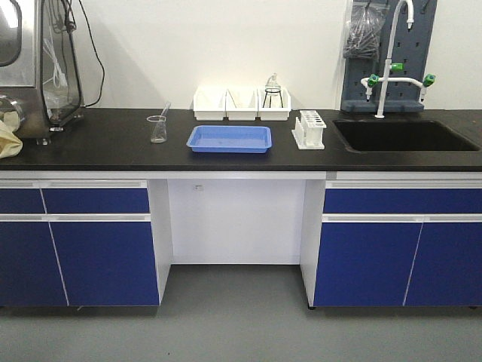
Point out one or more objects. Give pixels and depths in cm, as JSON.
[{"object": "blue plastic tray", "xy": [235, 136], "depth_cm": 160.0}, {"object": "stainless steel glove box", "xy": [41, 89], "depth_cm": 138.9}, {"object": "clear plastic bag", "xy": [364, 20], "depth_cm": 177.2}, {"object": "white test tube rack", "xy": [308, 133], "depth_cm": 146.1}, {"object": "grey pegboard drying rack", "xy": [361, 91], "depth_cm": 188.8}, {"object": "cream rubber glove", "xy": [10, 145], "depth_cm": 137.8}]
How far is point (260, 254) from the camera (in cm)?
192.8
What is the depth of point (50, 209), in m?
1.439
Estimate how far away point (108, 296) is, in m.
1.625
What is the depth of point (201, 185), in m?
1.765
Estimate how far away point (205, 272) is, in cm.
197.8
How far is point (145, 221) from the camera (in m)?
1.451
